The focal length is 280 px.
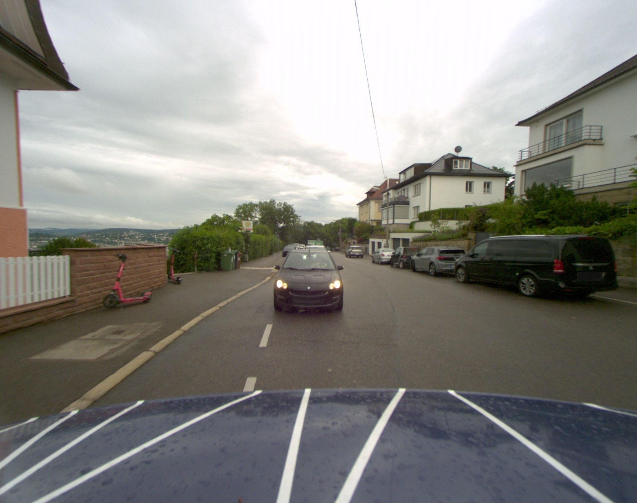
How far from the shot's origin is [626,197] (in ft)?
43.1

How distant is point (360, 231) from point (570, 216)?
128 ft

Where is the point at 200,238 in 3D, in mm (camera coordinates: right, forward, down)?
(-5721, 13271, -649)

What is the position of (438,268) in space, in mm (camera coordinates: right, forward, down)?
(5897, 14027, 839)

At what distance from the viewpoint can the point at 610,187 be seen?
13.8 meters

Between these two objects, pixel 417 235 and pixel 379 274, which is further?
pixel 417 235

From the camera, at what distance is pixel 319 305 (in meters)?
6.68

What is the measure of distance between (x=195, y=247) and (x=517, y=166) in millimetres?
23264

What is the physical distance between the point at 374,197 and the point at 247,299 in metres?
57.1

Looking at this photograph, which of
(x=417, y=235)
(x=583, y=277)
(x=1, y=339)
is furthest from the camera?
(x=417, y=235)

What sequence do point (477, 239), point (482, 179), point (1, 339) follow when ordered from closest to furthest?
1. point (1, 339)
2. point (477, 239)
3. point (482, 179)

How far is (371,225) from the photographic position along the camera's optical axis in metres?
51.9

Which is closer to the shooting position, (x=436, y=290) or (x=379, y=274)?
(x=436, y=290)

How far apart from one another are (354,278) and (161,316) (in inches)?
368

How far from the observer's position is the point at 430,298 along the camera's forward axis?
356 inches

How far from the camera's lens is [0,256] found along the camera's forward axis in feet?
19.2

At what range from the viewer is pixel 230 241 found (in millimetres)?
16040

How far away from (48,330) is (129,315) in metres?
1.44

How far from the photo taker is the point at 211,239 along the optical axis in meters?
13.5

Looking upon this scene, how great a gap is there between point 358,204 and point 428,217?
42.2 meters

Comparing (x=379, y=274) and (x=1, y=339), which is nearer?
(x=1, y=339)

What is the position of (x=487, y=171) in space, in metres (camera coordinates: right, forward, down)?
(22.81, 38.63, -10.87)

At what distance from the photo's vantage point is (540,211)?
15.8 m
